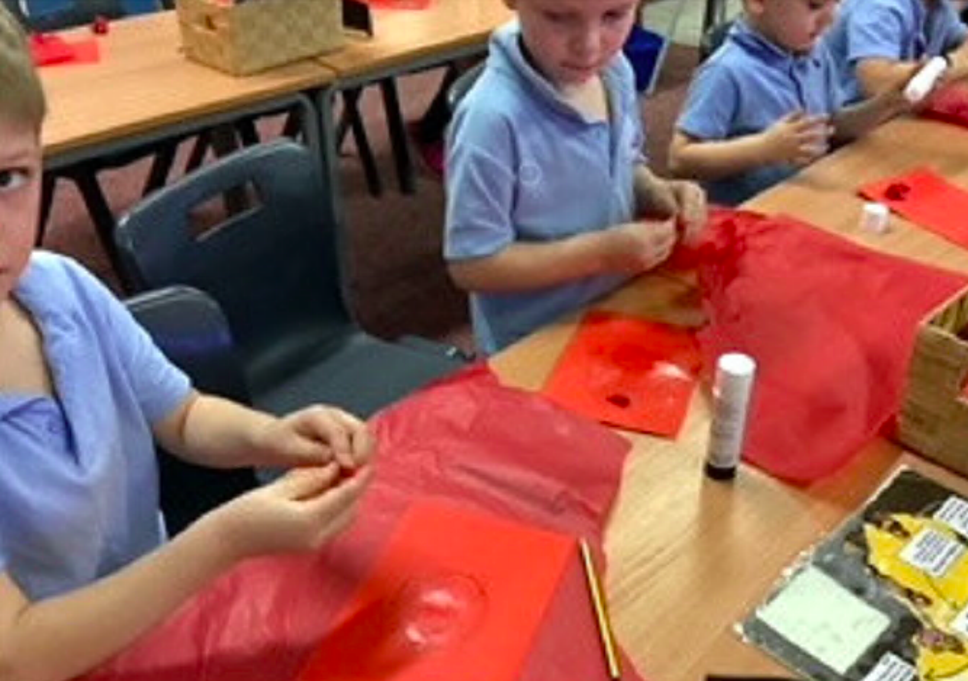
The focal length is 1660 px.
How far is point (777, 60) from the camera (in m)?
2.044
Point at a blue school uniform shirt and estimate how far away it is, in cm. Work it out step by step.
Location: (534, 180)
Endpoints: (508, 343), (520, 29)
Apparent span = √((520 − 508)² + (343 − 29)²) = 314 px
Real span ≈ 32.5 cm
Distance from the camera = focal length × real span / apparent span = 1660 × 32.5 / 314 = 171.8 cm
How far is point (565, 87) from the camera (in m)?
1.721
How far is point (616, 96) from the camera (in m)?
1.798
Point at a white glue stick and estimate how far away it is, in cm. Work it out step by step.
Location: (729, 414)
Endpoints: (719, 479), (737, 353)
Apparent span = √((737 − 719)² + (479 − 353)²) = 127 px
Real span ≈ 10.7 cm
Distance from the camera = focal length × real span / apparent span = 1660 × 10.7 / 127 = 139.9 cm
